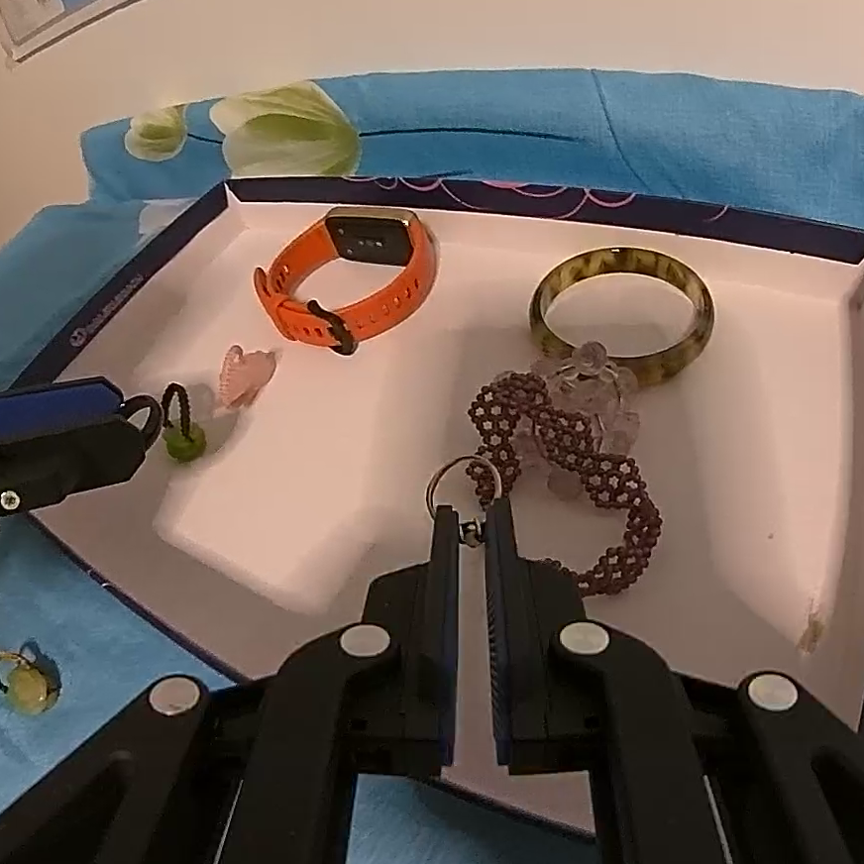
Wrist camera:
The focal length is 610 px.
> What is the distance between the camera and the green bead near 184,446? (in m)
The depth is 0.190 m.
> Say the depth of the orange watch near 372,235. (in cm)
I'd say 23.8 cm.
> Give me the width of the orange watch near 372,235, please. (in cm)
It measures about 6.7 cm.
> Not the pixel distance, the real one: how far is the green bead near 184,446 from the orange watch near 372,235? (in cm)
About 11.0 cm apart.
